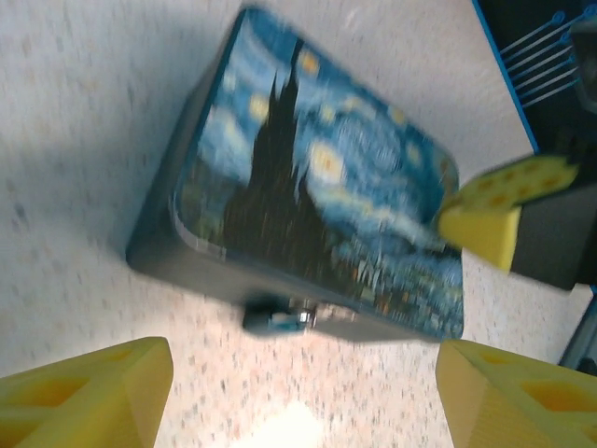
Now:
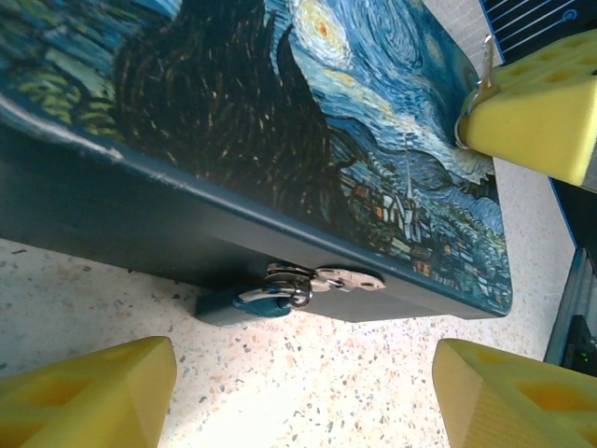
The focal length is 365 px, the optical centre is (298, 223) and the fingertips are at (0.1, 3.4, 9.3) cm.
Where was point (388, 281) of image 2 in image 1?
[360, 314]
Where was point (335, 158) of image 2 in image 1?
[328, 243]
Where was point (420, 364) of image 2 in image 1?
[410, 381]
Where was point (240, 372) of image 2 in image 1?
[270, 369]
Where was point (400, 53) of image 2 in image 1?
[384, 163]
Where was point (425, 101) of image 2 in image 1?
[401, 193]
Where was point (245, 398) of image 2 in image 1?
[272, 387]
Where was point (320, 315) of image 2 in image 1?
[328, 335]
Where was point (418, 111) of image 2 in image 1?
[394, 201]
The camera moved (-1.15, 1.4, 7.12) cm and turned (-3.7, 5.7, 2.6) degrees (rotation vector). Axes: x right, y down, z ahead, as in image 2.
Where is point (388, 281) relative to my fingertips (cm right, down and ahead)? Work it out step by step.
Match in image 1: (360, 314)
Lens distortion: small
Corrected for the turn = (360, 314) rotated by (3.7, -5.7, -2.6) degrees = (326, 286)
Parallax in x = 326 - 388 = -62 px
Pixels from centre = 326 - 298 = 28 px
Depth = (focal length × move right - pixels from centre × move ahead) / parallax = (365 × (-1.15) - 28 × 7.12) / (-62) = (-419.75 - 199.36) / (-62) = -619.11 / (-62) = 10.0 cm
Right of the camera = (x - centre x) × depth / focal length = (388 - 298) × 10.0 / 365 = 2.5 cm
Down from the camera = (y - centre y) × depth / focal length = (281 - 223) × 10.0 / 365 = 1.6 cm
Offset = (right, down, depth) - fingertips = (2.5, 1.6, 10.0) - (0.1, 3.4, 9.3) = (2.4, -1.8, 0.7) cm
Between the fingers? maybe
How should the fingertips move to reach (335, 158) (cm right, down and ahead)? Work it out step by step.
Match in image 1: (328, 243)
Lens distortion: small
Corrected for the turn = (328, 243) rotated by (3.7, -5.7, -2.6) degrees = (292, 219)
Parallax in y = 219 - 158 = 61 px
Pixels from centre = 219 - 223 = -4 px
Depth = (focal length × move down - pixels from centre × move ahead) / parallax = (365 × 1.4 - (-4) × 7.12) / 61 = (511 - (-28.48)) / 61 = 539.48 / 61 = 8.8 cm
Right of the camera = (x - centre x) × depth / focal length = (335 - 298) × 8.8 / 365 = 0.9 cm
Down from the camera = (y - centre y) × depth / focal length = (158 - 223) × 8.8 / 365 = -1.6 cm
Offset = (right, down, depth) - fingertips = (0.9, -1.6, 8.8) - (0.1, 3.4, 9.3) = (0.8, -5.0, -0.5) cm
Between the fingers? no
